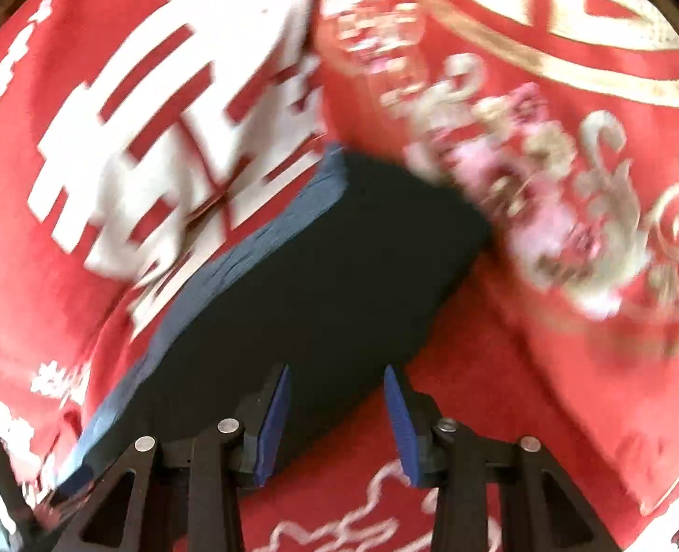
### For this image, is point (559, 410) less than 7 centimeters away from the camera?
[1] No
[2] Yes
1

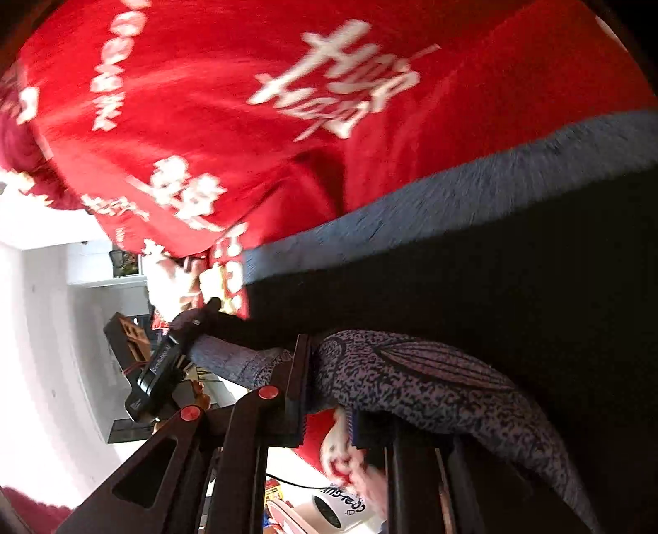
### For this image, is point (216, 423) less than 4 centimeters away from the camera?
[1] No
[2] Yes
1

